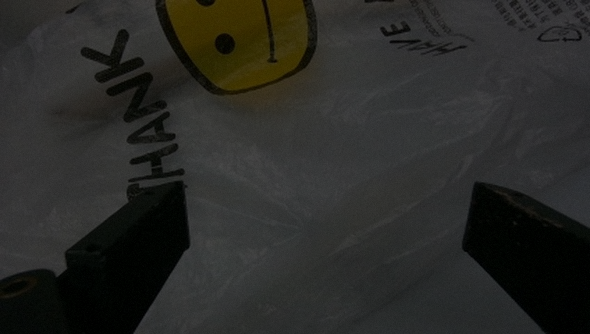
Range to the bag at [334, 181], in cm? 15.5 centimetres.
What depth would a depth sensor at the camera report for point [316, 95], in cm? 18.6 centimetres.
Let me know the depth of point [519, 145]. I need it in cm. 16.2 centimetres.
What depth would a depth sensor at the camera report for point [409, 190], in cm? 15.4 centimetres.
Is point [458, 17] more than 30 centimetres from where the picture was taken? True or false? False.
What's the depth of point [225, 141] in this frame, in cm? 17.7 centimetres.
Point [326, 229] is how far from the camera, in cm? 14.2 centimetres.
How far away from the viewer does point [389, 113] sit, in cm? 17.7 centimetres.
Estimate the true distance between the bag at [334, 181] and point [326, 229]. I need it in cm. 2.6 centimetres.
